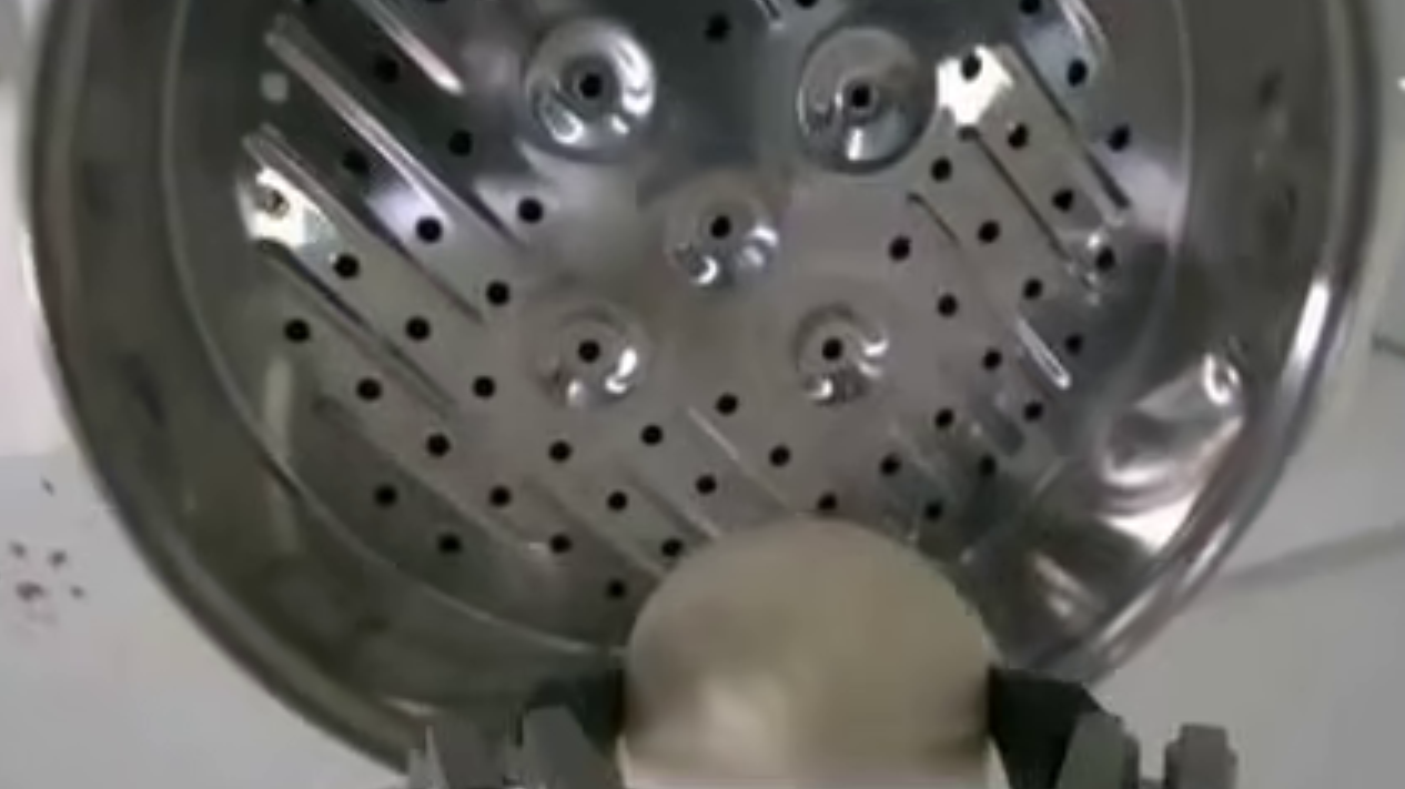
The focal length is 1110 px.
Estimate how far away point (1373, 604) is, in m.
0.576
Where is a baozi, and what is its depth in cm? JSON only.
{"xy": [800, 657], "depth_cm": 23.0}
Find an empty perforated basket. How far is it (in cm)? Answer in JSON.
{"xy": [1013, 218], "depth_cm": 31.9}
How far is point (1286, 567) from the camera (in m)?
0.613
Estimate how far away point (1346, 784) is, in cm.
48.2
